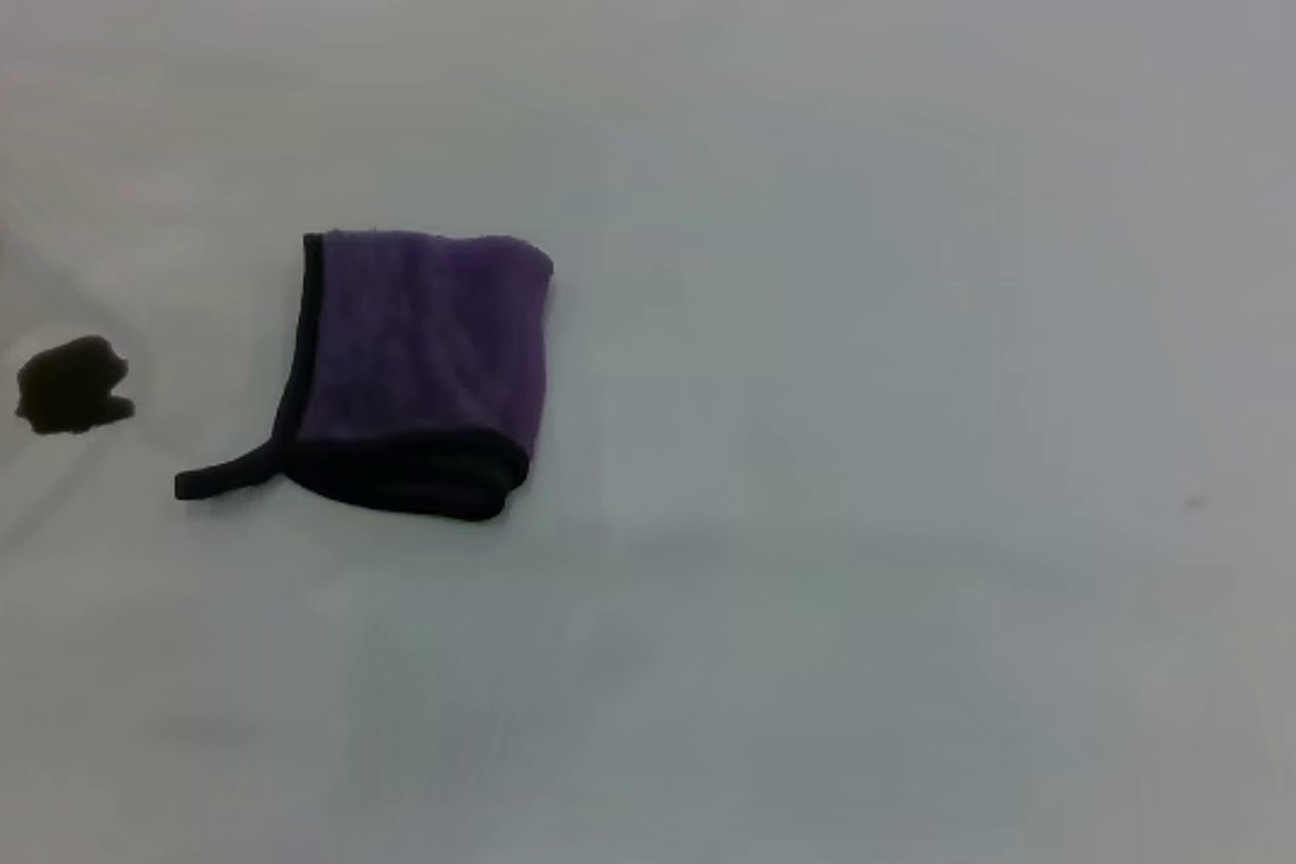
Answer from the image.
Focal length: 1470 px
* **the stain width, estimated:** 1.7 inches
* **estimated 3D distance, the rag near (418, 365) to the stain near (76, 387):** 5.5 inches
